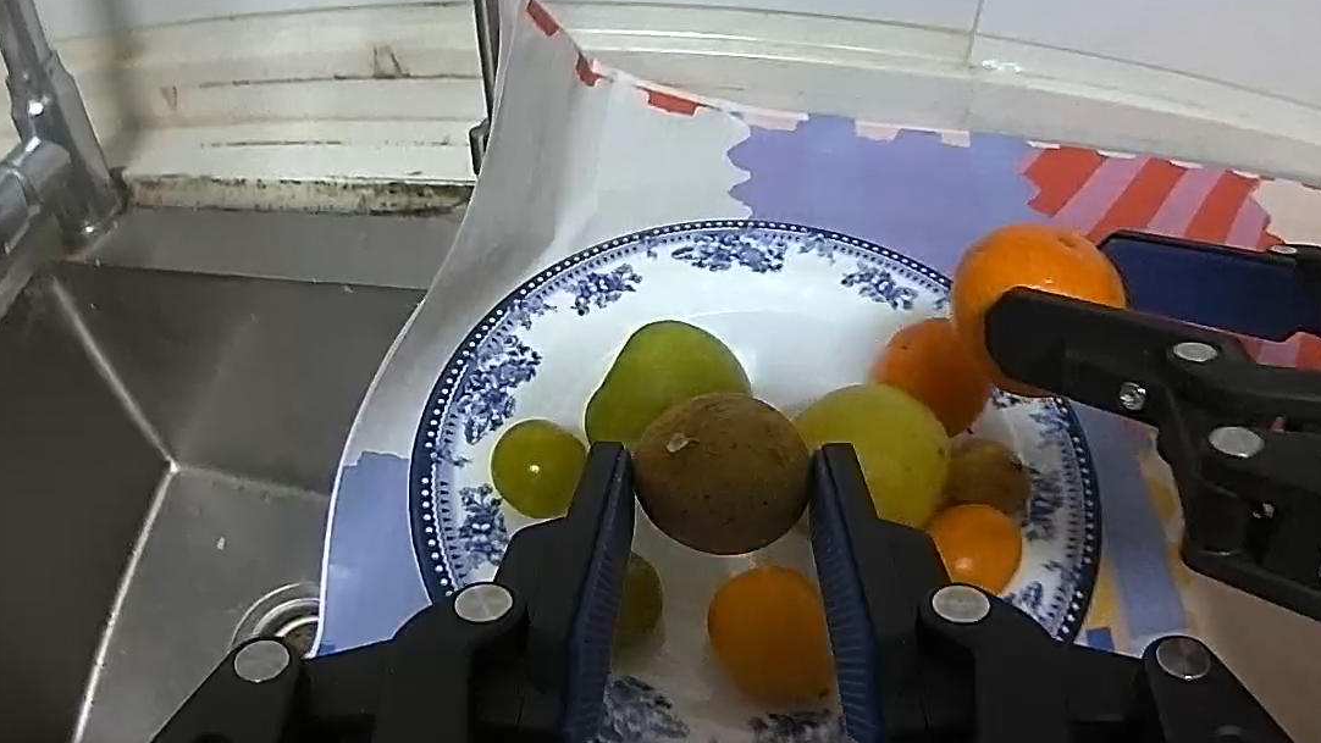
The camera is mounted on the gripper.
Does the brown fruit located at x=718, y=471 lie farther from the camera than the blue-and-white plate located at x=806, y=306, or closer to it?
=> Closer
Is the brown fruit located at x=718, y=471 too wide to fit in the gripper, which opens to 50 millimeters?
=> No
In the displayed image, does the blue-and-white plate located at x=806, y=306 lie down or up relative to the brown fruit located at x=718, y=471?
=> Up
